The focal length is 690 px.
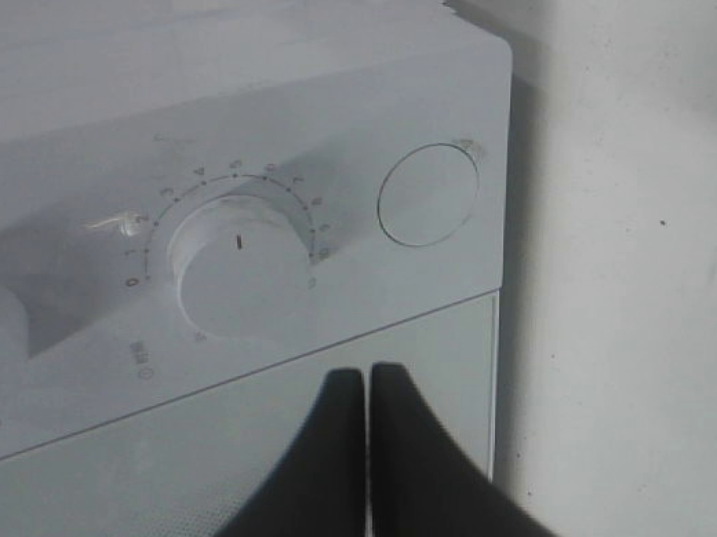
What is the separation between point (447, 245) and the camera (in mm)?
221

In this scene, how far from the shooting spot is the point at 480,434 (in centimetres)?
28.3

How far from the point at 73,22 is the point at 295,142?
0.325 ft

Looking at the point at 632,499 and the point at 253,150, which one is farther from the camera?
the point at 632,499

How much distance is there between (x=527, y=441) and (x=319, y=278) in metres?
0.12

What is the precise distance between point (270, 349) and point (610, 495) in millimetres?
119

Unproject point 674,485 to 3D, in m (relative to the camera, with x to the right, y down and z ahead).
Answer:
(0.088, 0.060, 0.197)

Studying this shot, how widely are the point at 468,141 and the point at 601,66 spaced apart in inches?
1.63

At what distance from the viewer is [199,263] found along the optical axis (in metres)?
0.18

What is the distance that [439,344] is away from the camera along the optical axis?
245 millimetres

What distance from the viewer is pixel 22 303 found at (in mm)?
174

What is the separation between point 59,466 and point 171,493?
0.132 feet

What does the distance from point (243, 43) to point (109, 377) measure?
0.11 metres

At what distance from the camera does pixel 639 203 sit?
188 millimetres

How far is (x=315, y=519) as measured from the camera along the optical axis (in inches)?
2.90

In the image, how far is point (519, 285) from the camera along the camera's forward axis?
10.10 inches

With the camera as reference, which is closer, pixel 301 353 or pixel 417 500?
pixel 417 500

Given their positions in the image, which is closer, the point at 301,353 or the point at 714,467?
the point at 714,467

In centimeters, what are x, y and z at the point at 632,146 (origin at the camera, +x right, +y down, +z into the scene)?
(7.3, -3.3, 18.6)

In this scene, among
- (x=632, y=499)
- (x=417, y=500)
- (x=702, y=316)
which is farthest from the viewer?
(x=632, y=499)

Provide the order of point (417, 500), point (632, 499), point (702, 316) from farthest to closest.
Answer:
point (632, 499) → point (702, 316) → point (417, 500)

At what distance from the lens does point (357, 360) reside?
23.6 centimetres

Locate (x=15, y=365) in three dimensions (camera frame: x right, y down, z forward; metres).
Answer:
(-0.086, 0.024, 0.175)
